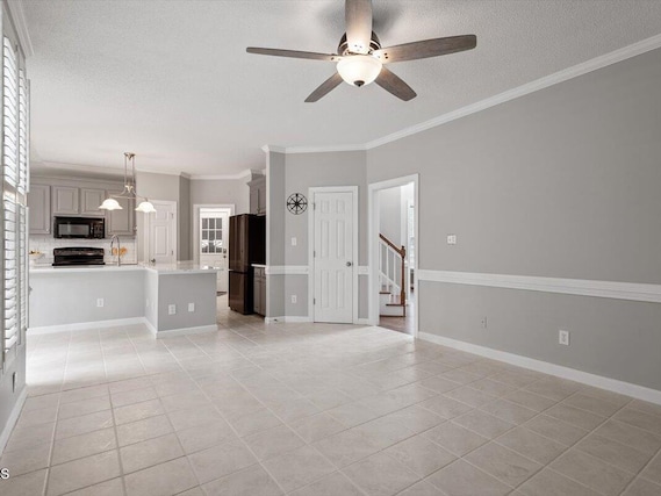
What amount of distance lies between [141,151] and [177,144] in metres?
0.86

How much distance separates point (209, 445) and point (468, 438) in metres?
1.57

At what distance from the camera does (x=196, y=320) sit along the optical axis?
519 centimetres

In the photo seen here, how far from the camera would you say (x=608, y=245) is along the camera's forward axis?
308 cm

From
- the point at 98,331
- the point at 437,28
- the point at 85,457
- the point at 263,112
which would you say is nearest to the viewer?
the point at 85,457

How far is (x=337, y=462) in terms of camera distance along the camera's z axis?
6.84 ft

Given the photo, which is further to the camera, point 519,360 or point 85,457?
point 519,360

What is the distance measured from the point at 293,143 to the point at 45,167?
497 centimetres

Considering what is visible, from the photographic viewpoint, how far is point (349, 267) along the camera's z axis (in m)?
5.70

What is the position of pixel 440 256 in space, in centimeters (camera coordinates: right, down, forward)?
(134, 10, 457)

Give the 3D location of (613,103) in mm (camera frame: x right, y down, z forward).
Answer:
(2323, -1180, 3045)

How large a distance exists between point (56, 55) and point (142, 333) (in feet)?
11.1

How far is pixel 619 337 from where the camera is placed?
9.89ft

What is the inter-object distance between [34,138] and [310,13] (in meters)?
5.18

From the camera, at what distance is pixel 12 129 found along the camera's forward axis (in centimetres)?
236

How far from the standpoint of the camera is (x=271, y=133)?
521cm

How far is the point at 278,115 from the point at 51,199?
549 centimetres

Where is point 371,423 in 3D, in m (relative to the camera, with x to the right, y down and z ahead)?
(0.27, 1.17, 2.54)

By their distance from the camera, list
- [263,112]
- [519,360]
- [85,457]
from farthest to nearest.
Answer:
[263,112]
[519,360]
[85,457]

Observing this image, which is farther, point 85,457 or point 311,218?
point 311,218

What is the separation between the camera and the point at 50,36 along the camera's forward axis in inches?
114

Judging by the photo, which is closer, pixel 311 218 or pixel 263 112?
pixel 263 112

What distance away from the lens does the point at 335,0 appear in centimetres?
241
